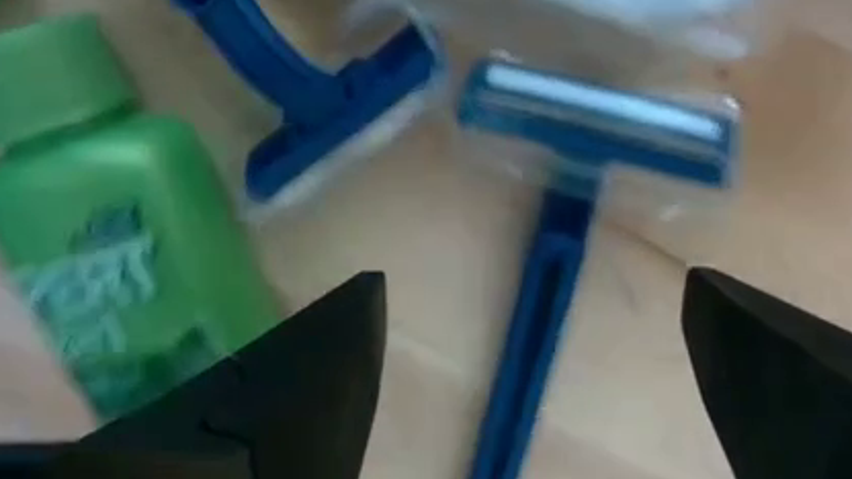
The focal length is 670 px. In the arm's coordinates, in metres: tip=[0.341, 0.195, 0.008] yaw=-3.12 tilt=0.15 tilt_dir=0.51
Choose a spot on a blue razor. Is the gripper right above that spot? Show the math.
Blue razor: at (549, 238)
Where the gripper would land: (555, 267)
Error right in the image ≈ -0.001 m
Error up in the image ≈ 0.006 m
Image right, in the arm's axes = (cos(yaw), sin(yaw)) = (cos(-3.12), sin(-3.12)) = (-1.000, -0.022)
Image up, in the arm's axes = (-sin(yaw), cos(yaw)) = (0.022, -1.000)
Move = error right × image right + error up × image up = -0.001 × (-1.000, -0.022) + 0.006 × (0.022, -1.000) = (0.001, -0.006) m
Target = tip + move = (0.341, 0.195) + (0.001, -0.006) = (0.342, 0.189) m
Length of the move = √(0.001² + (-0.006)²) = 0.006 m
Lined up (within 0.02 m)? 0.006 < 0.02, so yes
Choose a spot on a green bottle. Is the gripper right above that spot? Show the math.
Green bottle: at (121, 271)
Where the gripper would land: (555, 267)
Error right in the image ≈ -0.065 m
Error up in the image ≈ 0.010 m
Image right, in the arm's axes = (cos(yaw), sin(yaw)) = (cos(-3.12), sin(-3.12)) = (-1.000, -0.022)
Image up, in the arm's axes = (-sin(yaw), cos(yaw)) = (0.022, -1.000)
Move = error right × image right + error up × image up = -0.065 × (-1.000, -0.022) + 0.010 × (0.022, -1.000) = (0.065, -0.009) m
Target = tip + move = (0.341, 0.195) + (0.065, -0.009) = (0.406, 0.186) m
Length of the move = √(0.065² + (-0.009)²) = 0.066 m
Lined up (within 0.02 m)? 0.066 ≥ 0.02, so no
